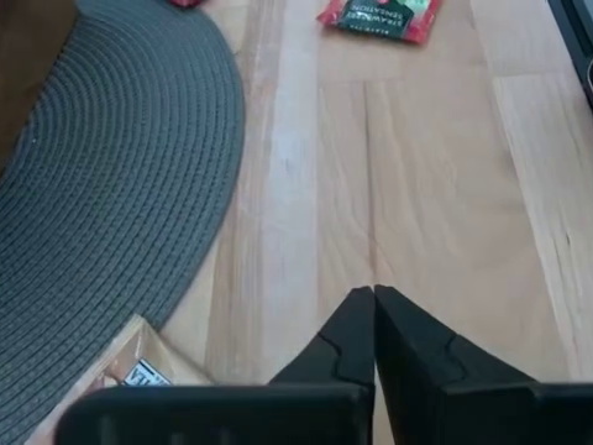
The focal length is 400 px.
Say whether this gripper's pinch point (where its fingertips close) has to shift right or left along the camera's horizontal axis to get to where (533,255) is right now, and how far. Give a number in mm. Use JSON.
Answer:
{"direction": "right", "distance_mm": 87}

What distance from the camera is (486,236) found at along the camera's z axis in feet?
0.588

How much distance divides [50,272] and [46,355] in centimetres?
4.1

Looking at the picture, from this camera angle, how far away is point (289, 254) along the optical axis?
191 mm

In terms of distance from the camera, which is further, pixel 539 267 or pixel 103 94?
pixel 103 94

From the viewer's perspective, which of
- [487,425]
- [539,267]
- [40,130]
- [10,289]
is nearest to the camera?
[487,425]

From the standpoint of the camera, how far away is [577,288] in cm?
16.1

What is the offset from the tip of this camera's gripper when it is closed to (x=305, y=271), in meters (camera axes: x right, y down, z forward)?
(-0.015, 0.002, 0.078)

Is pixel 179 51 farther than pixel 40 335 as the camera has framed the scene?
Yes

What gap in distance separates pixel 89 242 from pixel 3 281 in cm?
4.4

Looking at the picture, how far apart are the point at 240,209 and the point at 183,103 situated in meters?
0.080

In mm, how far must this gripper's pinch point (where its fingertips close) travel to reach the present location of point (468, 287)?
84

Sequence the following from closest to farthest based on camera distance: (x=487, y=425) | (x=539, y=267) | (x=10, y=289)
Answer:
(x=487, y=425), (x=539, y=267), (x=10, y=289)

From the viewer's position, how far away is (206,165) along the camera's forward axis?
0.215m

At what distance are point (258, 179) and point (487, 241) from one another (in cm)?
11.6

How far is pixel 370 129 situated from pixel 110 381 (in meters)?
0.169

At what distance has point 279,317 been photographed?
17.7 cm

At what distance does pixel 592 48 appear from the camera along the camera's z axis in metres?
0.205

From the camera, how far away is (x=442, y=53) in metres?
0.222

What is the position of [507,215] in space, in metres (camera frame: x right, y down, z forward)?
(0.100, -0.003, 0.182)

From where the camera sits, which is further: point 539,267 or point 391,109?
point 391,109

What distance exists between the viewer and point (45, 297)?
0.651ft

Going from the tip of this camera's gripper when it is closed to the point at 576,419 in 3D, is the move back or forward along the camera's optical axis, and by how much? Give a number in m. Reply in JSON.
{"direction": "back", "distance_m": 0.075}

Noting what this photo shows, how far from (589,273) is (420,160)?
9.3 centimetres

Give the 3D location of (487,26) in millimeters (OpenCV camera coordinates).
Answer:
(112, -115, 226)

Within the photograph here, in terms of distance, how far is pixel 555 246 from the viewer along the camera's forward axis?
0.171 meters

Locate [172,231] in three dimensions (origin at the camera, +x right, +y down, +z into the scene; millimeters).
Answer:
(-61, 5, 204)
